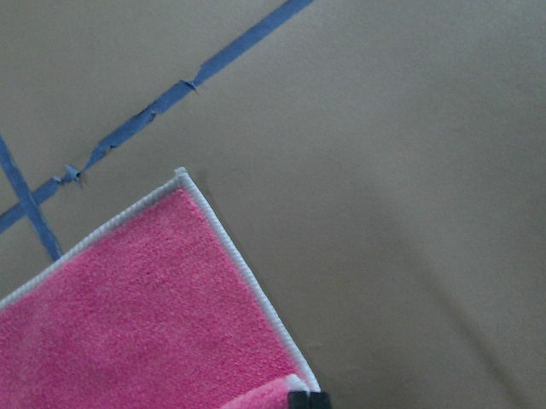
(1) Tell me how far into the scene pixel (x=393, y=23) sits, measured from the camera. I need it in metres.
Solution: 0.223 m
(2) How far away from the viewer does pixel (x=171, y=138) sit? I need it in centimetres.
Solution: 23.9 cm
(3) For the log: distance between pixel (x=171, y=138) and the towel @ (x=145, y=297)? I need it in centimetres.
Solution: 9.6 cm
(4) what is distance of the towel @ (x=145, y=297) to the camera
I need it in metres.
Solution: 0.228 m
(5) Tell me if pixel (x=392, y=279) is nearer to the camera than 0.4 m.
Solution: Yes
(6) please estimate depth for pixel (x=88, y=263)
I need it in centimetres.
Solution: 23.6 cm
